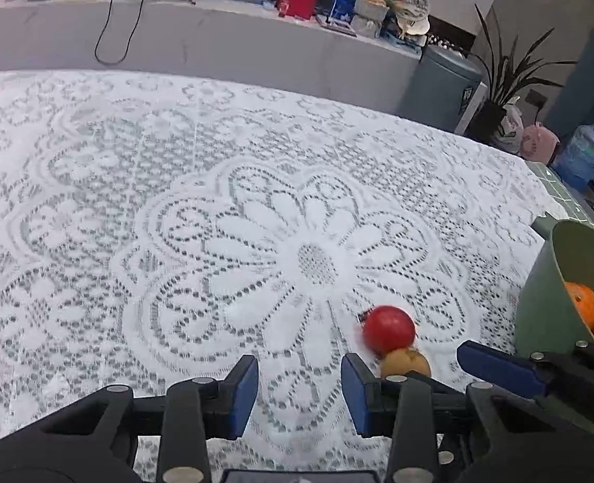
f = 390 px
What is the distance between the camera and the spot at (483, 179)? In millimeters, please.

469

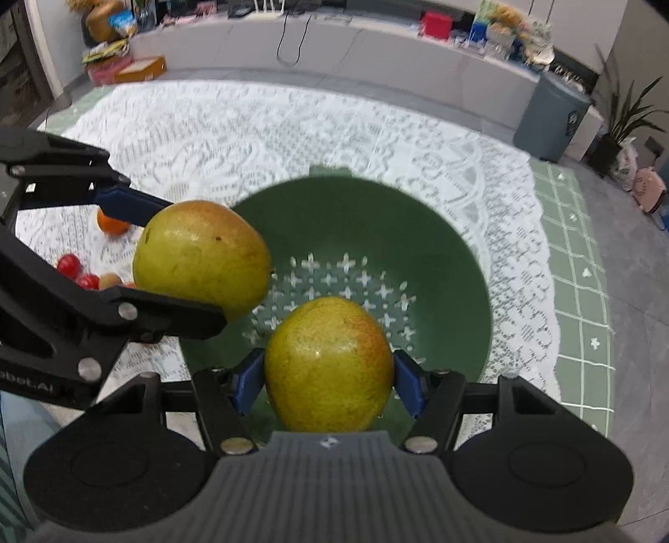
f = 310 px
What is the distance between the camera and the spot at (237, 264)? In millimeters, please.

131

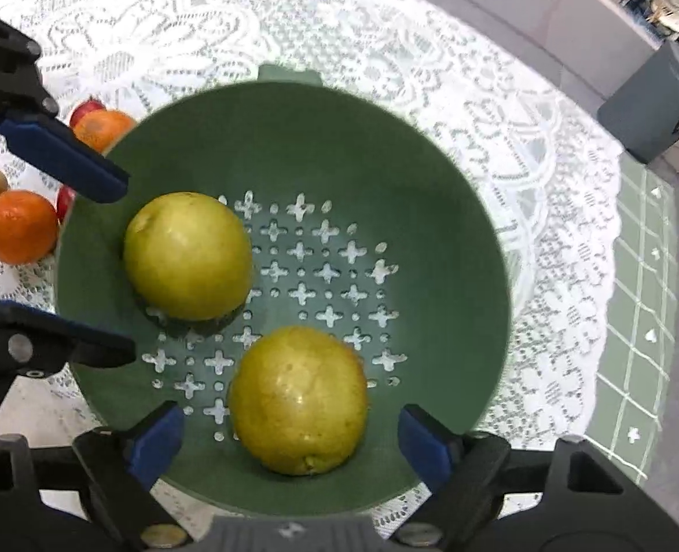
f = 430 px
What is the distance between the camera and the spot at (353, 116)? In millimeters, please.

217

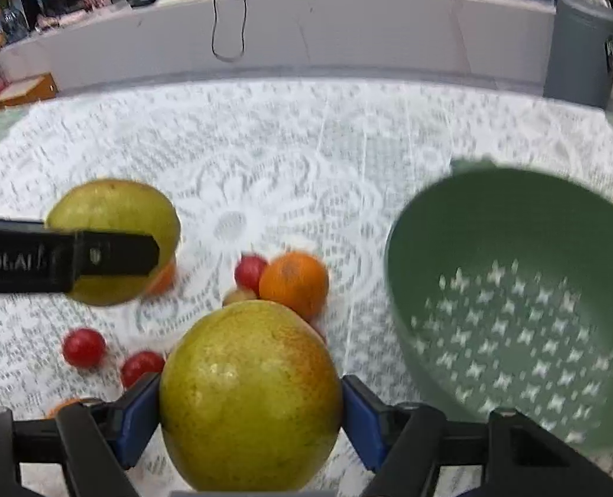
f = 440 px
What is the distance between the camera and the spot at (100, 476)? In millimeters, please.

59

